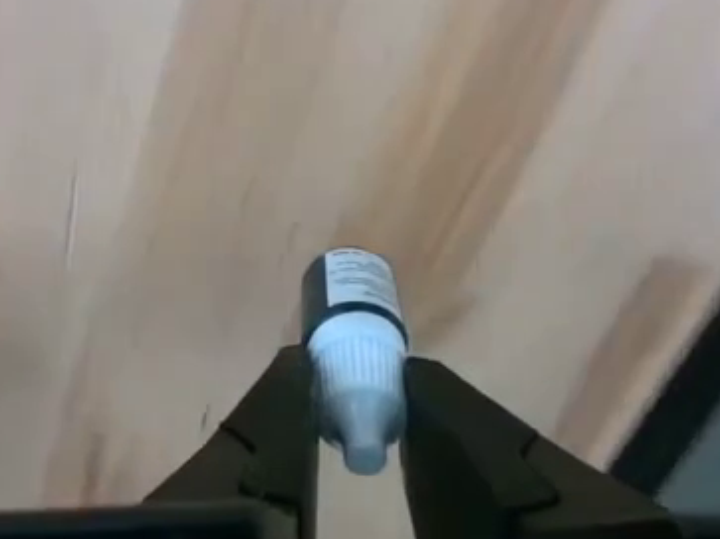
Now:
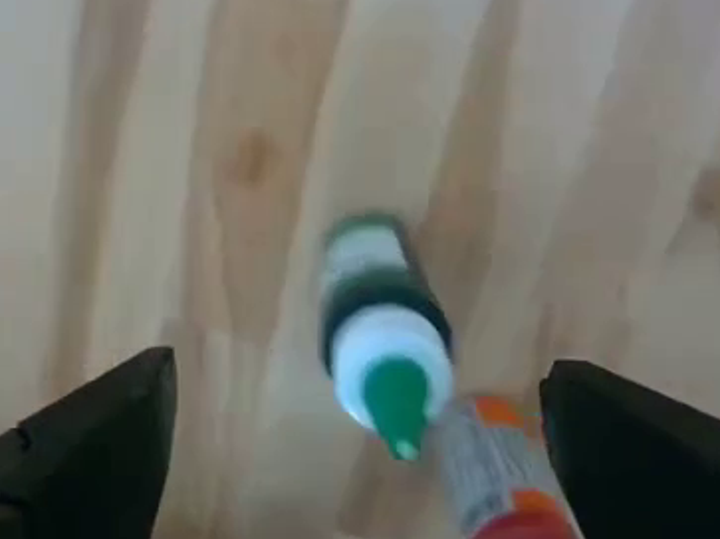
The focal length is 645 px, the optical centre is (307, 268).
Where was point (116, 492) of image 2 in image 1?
on the gripper
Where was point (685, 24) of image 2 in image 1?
[285, 12]
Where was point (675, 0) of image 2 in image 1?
out of view
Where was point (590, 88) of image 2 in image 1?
[128, 98]
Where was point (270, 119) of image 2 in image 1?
out of view
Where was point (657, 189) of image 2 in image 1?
[251, 274]
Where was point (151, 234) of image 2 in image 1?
out of view
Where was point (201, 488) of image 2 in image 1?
out of view
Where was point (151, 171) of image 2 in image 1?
out of view
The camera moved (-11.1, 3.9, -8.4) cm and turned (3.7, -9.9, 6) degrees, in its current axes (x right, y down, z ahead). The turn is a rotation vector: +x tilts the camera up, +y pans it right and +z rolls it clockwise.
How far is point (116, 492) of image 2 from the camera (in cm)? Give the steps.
In image 1: it moves with the camera, so can't triangulate
Depth by eye ≈ 7.9 cm
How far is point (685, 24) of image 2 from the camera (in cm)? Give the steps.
In image 1: (285, 12)
Lens distortion: small
Corrected for the turn = (285, 12) rotated by (-3.7, 9.9, -6) degrees = (372, 56)
Parallax in x = 372 - 685 = -313 px
Pixels from centre = 372 - 307 = 65 px
Depth = (focal length × move right - pixels from centre × move ahead) / parallax = (645 × (-11.1) - 65 × (-8.4)) / (-313) = (-7159.5 - (-546)) / (-313) = -6613.5 / (-313) = 21.1 cm
